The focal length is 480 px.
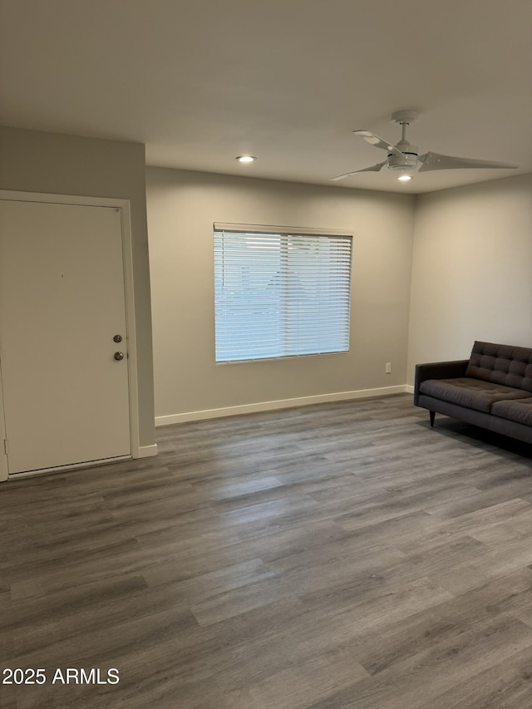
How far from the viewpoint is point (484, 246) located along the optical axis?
5.24 m

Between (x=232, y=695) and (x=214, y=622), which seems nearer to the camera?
(x=232, y=695)

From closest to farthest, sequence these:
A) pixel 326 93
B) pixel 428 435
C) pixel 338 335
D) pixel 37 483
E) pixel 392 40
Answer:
pixel 392 40 < pixel 326 93 < pixel 37 483 < pixel 428 435 < pixel 338 335

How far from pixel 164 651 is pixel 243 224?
4028 mm

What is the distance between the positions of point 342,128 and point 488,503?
2753 millimetres

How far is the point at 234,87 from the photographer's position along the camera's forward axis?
8.54 ft

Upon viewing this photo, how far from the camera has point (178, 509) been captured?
3.14 m

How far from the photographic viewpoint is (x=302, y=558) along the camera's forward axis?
8.48ft

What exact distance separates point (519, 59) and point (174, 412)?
398 cm

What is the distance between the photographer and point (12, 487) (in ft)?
11.3

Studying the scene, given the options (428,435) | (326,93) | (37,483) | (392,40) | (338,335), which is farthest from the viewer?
(338,335)

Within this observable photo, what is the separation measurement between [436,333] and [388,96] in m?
3.73

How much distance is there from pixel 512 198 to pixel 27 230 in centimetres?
455

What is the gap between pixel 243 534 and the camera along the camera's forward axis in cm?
283

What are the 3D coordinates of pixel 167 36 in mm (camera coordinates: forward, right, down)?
(2061, -425, -1370)

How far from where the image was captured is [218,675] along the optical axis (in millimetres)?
1824

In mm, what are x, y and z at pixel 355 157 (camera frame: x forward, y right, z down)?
(4105, 768, -1694)

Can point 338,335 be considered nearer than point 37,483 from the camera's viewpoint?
No

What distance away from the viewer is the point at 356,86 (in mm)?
2586

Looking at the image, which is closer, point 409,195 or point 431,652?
point 431,652

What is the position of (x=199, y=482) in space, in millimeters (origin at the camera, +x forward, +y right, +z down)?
(3549, -491, 951)

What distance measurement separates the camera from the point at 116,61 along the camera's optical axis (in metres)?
2.31

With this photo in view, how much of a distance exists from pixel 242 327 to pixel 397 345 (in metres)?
2.26
